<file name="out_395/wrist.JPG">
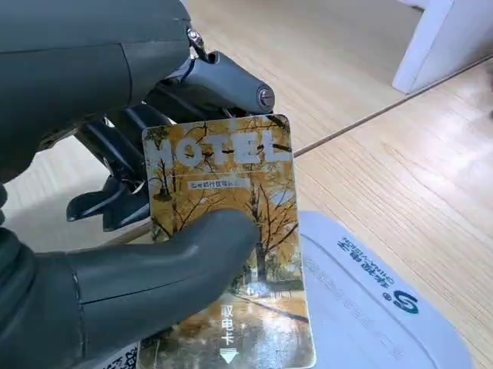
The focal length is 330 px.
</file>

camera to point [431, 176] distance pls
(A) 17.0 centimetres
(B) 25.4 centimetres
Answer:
(A) 17.0 centimetres
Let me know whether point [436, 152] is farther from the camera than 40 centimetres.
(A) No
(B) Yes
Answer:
(A) No
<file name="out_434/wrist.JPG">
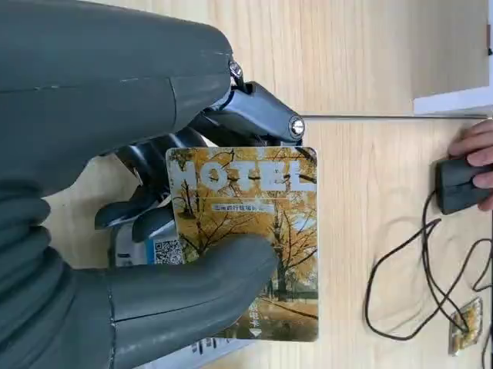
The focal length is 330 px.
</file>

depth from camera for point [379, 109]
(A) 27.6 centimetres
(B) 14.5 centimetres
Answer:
(A) 27.6 centimetres
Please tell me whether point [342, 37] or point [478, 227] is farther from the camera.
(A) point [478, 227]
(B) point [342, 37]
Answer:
(A) point [478, 227]
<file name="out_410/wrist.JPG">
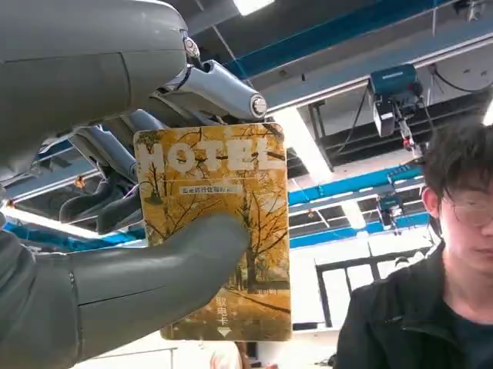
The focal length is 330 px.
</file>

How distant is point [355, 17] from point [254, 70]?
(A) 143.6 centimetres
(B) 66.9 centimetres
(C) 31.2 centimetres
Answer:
(B) 66.9 centimetres
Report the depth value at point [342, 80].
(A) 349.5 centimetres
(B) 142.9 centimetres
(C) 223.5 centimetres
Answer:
(C) 223.5 centimetres
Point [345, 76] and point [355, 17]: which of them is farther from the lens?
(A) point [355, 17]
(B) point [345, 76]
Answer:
(B) point [345, 76]
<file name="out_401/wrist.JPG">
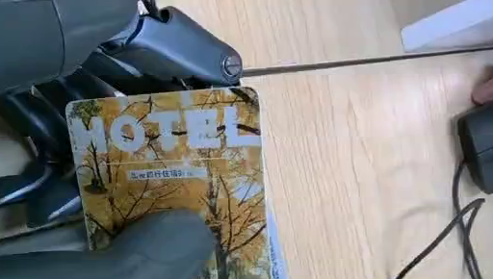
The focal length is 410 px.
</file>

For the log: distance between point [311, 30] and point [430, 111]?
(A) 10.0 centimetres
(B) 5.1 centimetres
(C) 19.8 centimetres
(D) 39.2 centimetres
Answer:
(A) 10.0 centimetres
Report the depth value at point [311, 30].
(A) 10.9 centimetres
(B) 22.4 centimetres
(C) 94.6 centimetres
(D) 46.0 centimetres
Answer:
(B) 22.4 centimetres
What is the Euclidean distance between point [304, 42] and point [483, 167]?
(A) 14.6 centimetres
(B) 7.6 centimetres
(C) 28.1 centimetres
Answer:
(A) 14.6 centimetres
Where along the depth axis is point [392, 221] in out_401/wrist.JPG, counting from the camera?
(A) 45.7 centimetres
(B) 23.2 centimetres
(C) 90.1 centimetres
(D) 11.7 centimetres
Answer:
(B) 23.2 centimetres
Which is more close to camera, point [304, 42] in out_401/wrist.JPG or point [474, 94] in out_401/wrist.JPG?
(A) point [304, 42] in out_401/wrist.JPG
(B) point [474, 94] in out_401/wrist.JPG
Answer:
(A) point [304, 42] in out_401/wrist.JPG
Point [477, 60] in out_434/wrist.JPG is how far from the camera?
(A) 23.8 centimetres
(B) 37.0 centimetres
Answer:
(B) 37.0 centimetres
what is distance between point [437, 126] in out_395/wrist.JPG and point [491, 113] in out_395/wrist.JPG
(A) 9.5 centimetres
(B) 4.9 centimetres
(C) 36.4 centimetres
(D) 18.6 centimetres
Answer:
(B) 4.9 centimetres
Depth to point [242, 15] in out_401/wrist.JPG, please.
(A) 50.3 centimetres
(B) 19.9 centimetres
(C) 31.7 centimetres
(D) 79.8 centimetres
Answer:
(B) 19.9 centimetres
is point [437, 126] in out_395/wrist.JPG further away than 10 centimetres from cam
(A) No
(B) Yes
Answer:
(B) Yes
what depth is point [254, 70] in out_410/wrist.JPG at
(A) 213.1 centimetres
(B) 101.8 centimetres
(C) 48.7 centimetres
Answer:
(A) 213.1 centimetres
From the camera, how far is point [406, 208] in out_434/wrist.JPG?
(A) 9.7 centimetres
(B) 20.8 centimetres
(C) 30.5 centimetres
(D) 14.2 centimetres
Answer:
(C) 30.5 centimetres
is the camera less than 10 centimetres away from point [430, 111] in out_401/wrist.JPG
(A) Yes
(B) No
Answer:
(B) No
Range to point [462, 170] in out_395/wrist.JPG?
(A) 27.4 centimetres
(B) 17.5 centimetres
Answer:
(B) 17.5 centimetres
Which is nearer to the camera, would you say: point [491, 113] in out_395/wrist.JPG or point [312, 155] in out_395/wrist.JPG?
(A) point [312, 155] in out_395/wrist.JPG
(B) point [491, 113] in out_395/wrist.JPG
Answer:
(A) point [312, 155] in out_395/wrist.JPG
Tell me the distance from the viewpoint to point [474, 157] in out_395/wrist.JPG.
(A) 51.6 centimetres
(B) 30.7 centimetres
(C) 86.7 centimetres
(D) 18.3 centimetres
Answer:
(D) 18.3 centimetres
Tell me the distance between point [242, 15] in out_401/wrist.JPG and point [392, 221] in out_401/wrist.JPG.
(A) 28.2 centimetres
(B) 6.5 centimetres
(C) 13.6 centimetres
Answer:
(C) 13.6 centimetres
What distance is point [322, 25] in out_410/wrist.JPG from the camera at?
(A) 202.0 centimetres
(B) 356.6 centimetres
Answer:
(A) 202.0 centimetres
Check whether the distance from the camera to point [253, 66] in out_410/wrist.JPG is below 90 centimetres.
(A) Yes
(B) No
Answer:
(B) No
